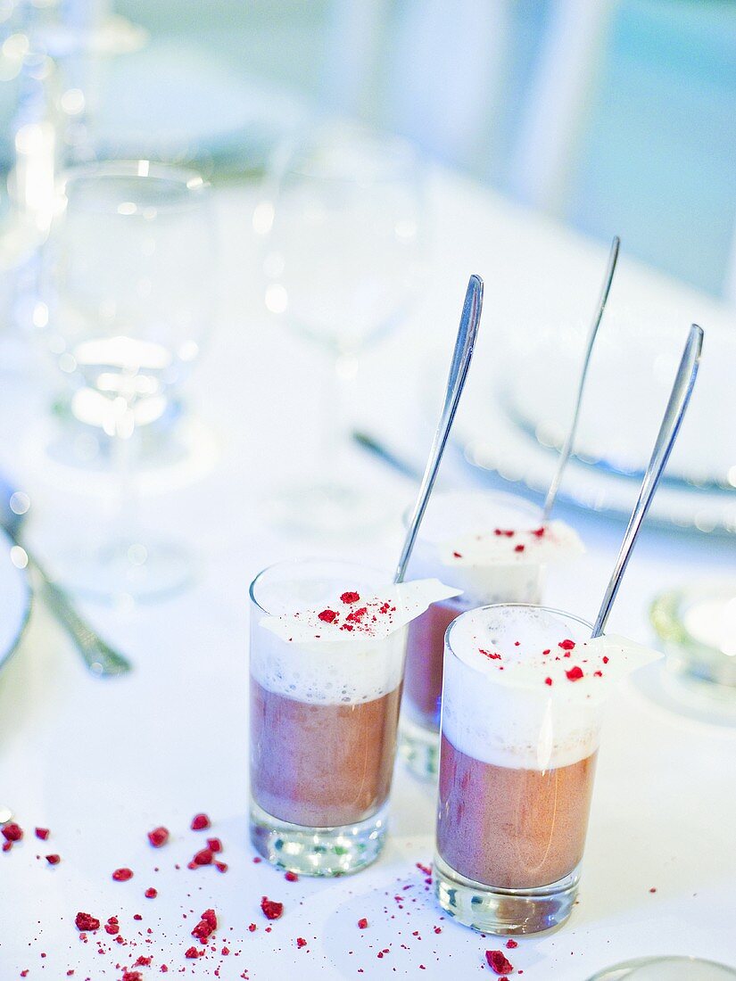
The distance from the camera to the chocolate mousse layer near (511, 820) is 22.5in.
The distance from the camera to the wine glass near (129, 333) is 30.4in.
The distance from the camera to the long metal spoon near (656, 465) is 22.1in.
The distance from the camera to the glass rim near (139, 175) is 29.3in.
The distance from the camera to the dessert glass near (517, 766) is 22.2in.
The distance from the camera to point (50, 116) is 40.1in.
